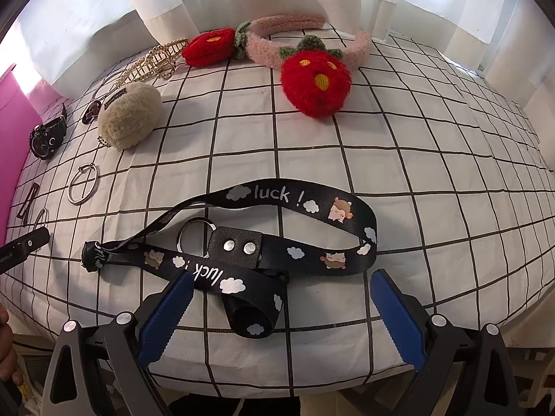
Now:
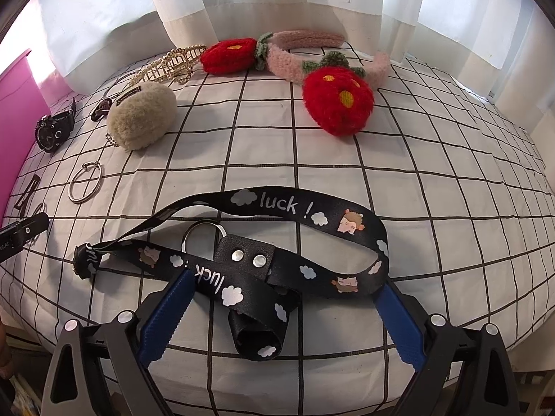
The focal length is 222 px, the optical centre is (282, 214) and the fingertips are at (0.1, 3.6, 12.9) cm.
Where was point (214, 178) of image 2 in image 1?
[201, 167]
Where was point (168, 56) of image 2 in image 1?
[151, 54]
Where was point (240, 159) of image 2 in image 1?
[224, 148]
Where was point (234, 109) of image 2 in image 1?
[217, 100]
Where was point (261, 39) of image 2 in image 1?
[239, 28]
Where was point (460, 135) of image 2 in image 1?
[445, 110]
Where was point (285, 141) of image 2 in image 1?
[266, 127]
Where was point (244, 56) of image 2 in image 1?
[223, 47]
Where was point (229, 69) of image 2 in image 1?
[210, 60]
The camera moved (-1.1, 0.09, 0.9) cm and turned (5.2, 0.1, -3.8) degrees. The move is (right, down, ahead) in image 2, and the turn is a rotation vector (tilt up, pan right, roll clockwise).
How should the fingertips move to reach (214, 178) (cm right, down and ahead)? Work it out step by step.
Match in image 1: (201, 167)
Lens distortion: too large to triangulate
Depth ~ 14.3 cm
Right of the camera ~ -4.6 cm
Down from the camera ~ -2.5 cm
Offset = (right, down, depth) - fingertips = (-4.6, -2.5, 14.3) - (0.1, 3.6, 12.9) = (-4.7, -6.1, 1.4) cm
Would the fingertips close on that exact spot? no
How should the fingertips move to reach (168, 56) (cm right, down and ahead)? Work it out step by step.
Match in image 1: (151, 54)
Lens distortion: too large to triangulate
Depth ~ 18.6 cm
Right of the camera ~ -13.4 cm
Down from the camera ~ -18.7 cm
Offset = (right, down, depth) - fingertips = (-13.4, -18.7, 18.6) - (0.1, 3.6, 12.9) = (-13.5, -22.3, 5.7) cm
Would the fingertips close on that exact spot? no
